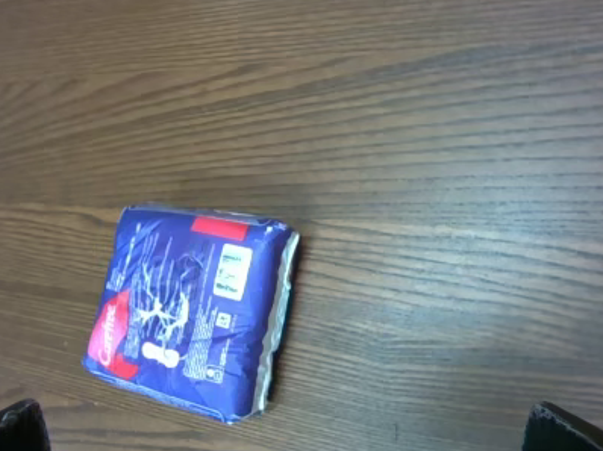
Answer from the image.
Query: By how much, and which way, is the purple pack off to the side of the gripper? In m, please. Round it.
Result: left: 0.06
Query: How much does the wrist need to advance for the fingertips to be even with the purple pack? In m, please. Round it. Digits only.
Result: 0.18
